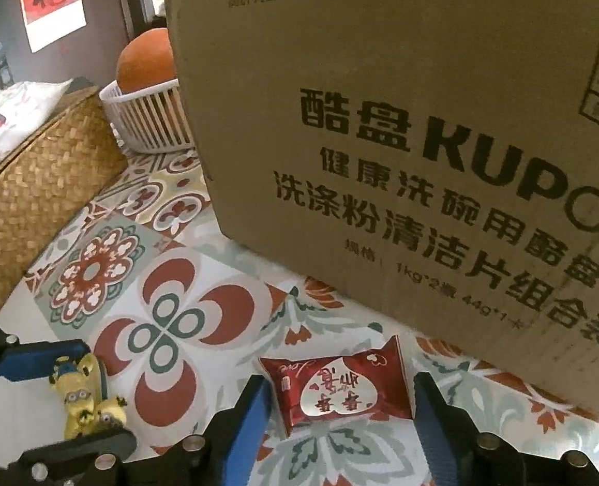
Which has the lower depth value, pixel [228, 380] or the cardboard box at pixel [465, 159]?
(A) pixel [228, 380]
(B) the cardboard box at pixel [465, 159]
B
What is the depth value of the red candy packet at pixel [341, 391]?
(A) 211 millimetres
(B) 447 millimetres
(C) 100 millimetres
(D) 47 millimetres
C
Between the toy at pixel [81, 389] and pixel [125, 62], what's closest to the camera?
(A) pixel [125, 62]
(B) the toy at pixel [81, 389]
B
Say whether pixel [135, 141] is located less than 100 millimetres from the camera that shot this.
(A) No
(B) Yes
A
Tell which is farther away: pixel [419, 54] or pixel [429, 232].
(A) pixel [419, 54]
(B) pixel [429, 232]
B
